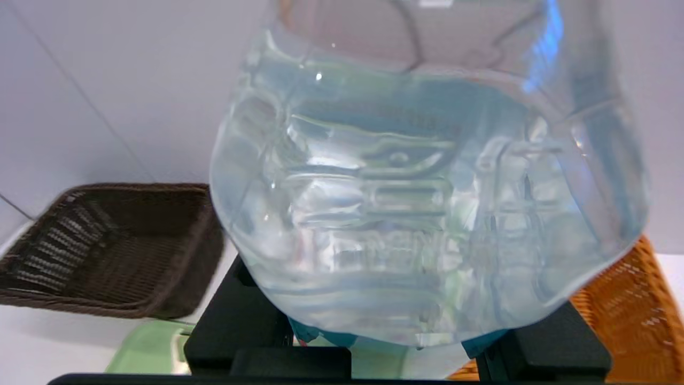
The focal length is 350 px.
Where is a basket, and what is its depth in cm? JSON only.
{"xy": [115, 257], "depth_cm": 60.0}
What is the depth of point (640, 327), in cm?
31.0
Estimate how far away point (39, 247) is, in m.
0.534
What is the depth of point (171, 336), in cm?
45.7
